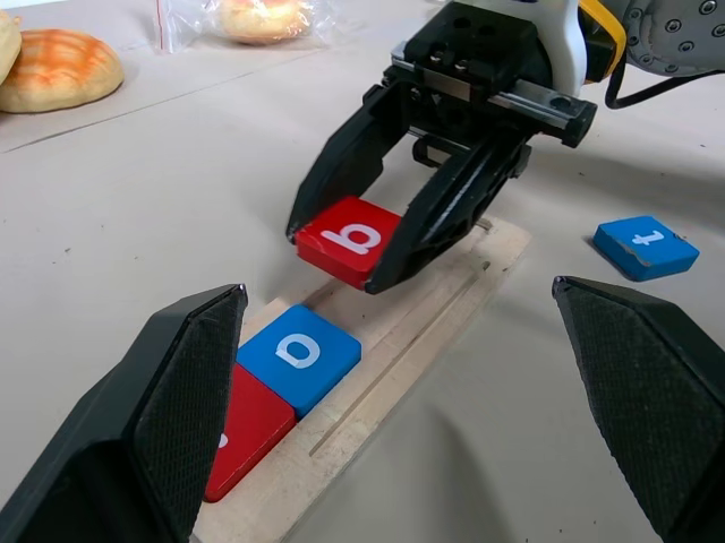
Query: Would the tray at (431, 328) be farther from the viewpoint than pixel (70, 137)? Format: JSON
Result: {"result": false}
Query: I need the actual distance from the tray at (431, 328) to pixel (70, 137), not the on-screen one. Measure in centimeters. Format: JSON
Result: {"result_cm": 24.9}
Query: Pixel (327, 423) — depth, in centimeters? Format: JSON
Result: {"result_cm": 12.7}
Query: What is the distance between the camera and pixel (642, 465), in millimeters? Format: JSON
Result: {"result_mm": 72}
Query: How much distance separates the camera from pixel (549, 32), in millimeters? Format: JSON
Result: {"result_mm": 150}
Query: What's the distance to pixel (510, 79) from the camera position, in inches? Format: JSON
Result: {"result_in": 5.8}
